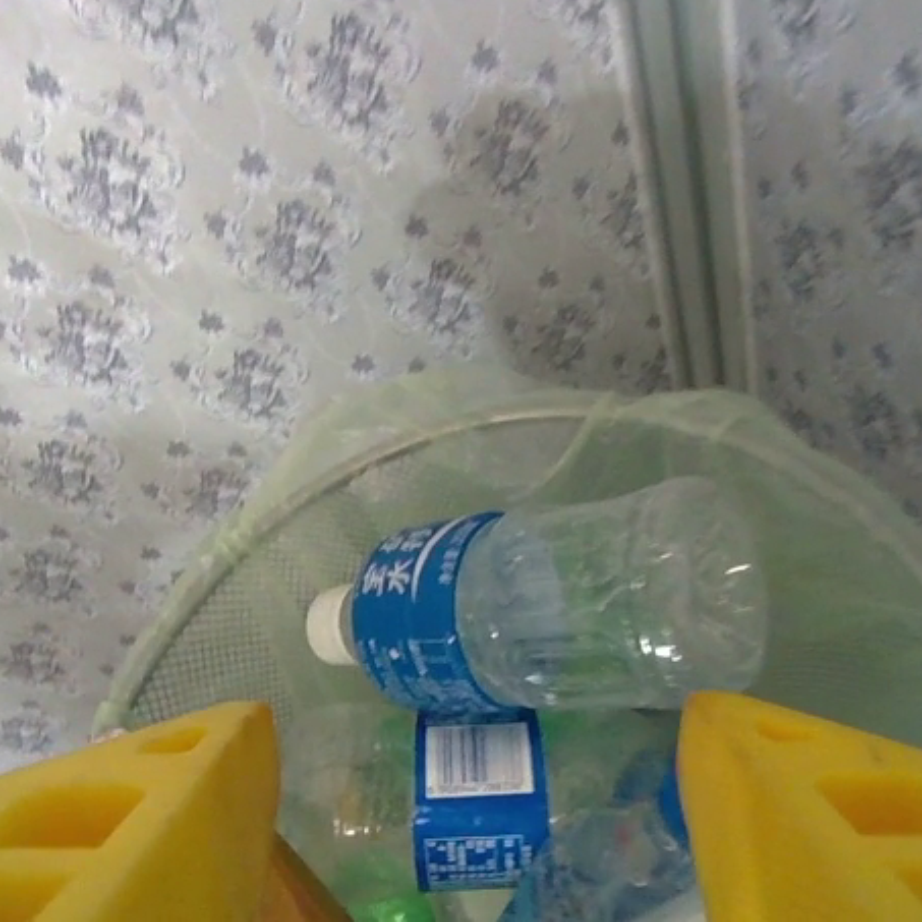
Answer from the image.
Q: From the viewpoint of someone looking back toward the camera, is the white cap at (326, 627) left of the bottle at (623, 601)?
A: No
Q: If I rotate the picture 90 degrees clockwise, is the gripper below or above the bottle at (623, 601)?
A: Above
